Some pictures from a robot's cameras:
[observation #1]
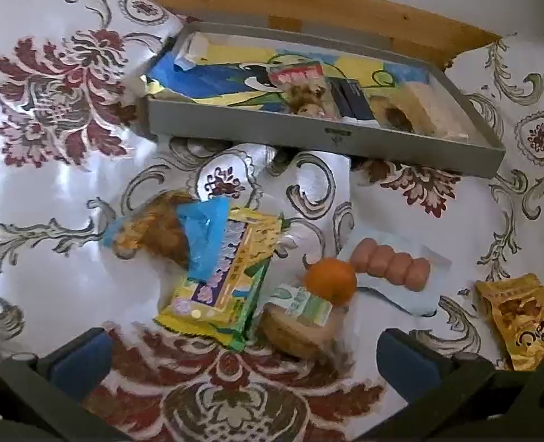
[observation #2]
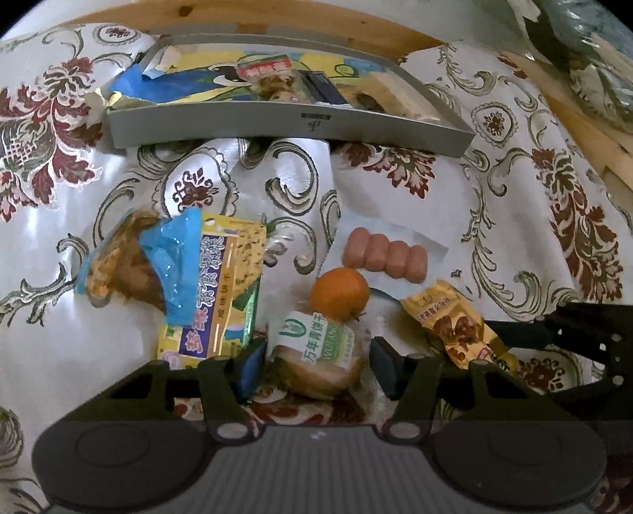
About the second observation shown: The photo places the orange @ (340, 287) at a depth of 168 mm.
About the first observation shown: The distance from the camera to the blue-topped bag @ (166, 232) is 282 mm.
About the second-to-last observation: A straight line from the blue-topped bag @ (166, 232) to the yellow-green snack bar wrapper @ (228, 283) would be 56 mm long.
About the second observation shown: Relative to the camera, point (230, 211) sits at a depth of 184 mm.
